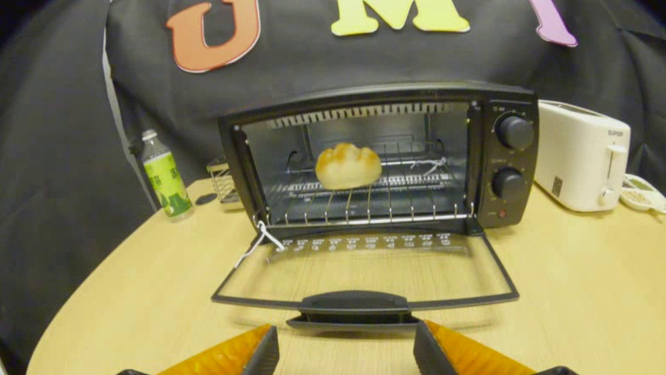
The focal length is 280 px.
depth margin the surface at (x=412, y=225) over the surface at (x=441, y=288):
71 mm
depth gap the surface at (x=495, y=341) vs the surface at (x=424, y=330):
42 mm
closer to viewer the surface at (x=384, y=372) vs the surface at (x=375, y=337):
the surface at (x=384, y=372)
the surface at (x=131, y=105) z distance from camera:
676 mm
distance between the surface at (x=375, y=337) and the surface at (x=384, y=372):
38 mm
